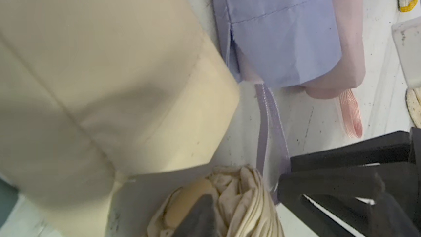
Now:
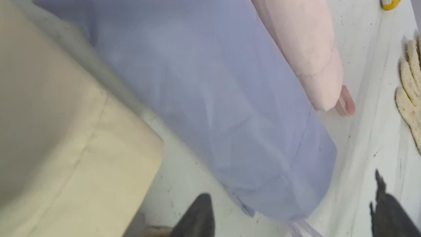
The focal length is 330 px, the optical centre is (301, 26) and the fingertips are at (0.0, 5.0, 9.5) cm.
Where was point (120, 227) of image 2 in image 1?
[211, 148]
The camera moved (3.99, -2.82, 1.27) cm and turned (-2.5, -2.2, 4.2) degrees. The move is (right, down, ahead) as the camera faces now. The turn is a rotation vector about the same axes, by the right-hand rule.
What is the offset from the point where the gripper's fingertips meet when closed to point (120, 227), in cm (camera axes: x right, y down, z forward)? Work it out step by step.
In image 1: (211, 148)
Lens distortion: small
Corrected for the turn = (211, 148) rotated by (2.5, 2.2, -4.2) degrees = (234, 136)
Shift in x = 234 − 120 = 114 px
Pixels from centre = 234 − 301 = -67 px
Depth = (focal length × move right − pixels from centre × move ahead) / shift = (330 × 3.99 − (-67) × 1.27) / 114 = (1316.7 − (-85.09)) / 114 = 1401.79 / 114 = 12.3 cm
Right of the camera ≈ -6.7 cm
Down from the camera ≈ 7.0 cm
Offset = (right, down, depth) − fingertips = (-6.7, 7.0, 12.3) − (0.0, 5.0, 9.5) = (-6.7, 2.0, 2.8) cm
If I closed now, would that point be between the fingertips? no
